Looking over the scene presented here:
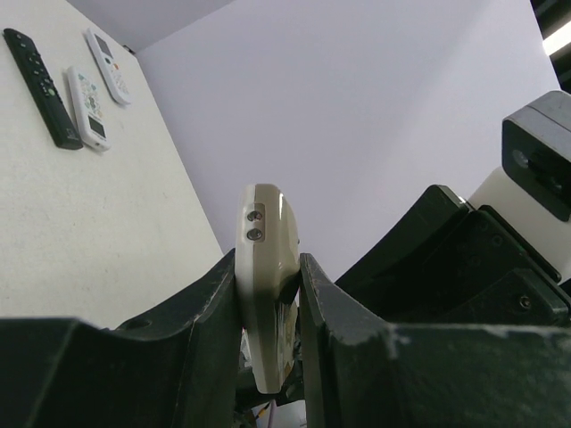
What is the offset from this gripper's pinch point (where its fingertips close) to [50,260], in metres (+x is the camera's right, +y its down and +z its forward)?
(-0.222, 0.024, 0.188)

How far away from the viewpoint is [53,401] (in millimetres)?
32

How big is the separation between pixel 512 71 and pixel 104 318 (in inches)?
37.47

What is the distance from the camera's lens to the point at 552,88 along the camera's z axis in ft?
2.602

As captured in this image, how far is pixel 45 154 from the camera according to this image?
0.394m

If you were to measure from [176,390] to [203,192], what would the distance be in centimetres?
84.5

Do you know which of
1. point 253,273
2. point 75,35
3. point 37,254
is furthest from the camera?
point 75,35

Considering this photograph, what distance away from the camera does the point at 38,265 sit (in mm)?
322

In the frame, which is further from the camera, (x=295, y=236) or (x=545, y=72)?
(x=545, y=72)

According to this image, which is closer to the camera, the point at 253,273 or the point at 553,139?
the point at 253,273

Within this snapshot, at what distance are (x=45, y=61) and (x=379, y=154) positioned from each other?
0.665 m

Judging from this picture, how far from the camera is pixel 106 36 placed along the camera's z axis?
72.8cm

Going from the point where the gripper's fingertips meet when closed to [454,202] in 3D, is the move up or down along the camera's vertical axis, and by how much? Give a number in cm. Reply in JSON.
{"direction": "up", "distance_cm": 2.5}

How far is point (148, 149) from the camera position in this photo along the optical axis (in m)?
0.690

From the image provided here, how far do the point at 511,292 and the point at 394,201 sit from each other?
0.712 metres

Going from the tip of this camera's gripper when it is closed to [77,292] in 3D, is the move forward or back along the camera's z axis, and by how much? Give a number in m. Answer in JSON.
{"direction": "forward", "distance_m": 0.204}

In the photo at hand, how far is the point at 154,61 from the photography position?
2.932 ft

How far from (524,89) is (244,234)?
93.8 centimetres

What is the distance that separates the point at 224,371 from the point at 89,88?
550mm

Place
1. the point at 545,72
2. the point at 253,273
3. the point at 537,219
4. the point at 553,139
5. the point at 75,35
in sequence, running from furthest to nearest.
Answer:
1. the point at 545,72
2. the point at 75,35
3. the point at 537,219
4. the point at 553,139
5. the point at 253,273

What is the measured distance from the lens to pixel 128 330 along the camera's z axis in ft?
0.221

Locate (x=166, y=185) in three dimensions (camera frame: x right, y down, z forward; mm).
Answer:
(-233, -66, 696)

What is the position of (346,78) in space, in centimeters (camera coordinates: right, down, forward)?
(15.1, -33.7, 84.0)

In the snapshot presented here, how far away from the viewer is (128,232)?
0.494m

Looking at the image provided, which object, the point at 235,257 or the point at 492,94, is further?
the point at 492,94

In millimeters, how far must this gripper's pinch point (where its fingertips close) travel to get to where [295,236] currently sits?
20

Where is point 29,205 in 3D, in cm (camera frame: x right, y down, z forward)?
(-25.1, -1.2, 34.2)
